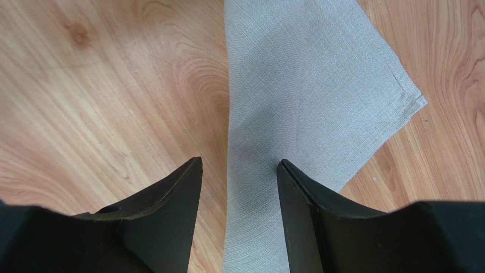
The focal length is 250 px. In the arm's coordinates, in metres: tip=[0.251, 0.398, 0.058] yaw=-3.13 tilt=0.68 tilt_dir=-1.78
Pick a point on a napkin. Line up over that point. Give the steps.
Napkin: pixel (307, 85)
Where the gripper would land: (233, 152)
Offset right in the image ~ 0.059 m
Offset up in the image ~ 0.044 m
Image right, in the arm's axes = (cos(yaw), sin(yaw)) = (cos(-3.13), sin(-3.13)) = (-1.000, -0.012)
Image up, in the arm's axes = (-sin(yaw), cos(yaw)) = (0.012, -1.000)
Move = offset right * image right + offset up * image up = 0.059 * (-1.000, -0.012) + 0.044 * (0.012, -1.000) = (-0.058, -0.045) m
Target = tip + move = (0.251, 0.398) + (-0.058, -0.045) = (0.193, 0.353) m
Distance to move = sqrt((-0.058)**2 + (-0.045)**2) = 0.073 m
Lined up already (within 0.02 m)? 0.073 >= 0.02, so no
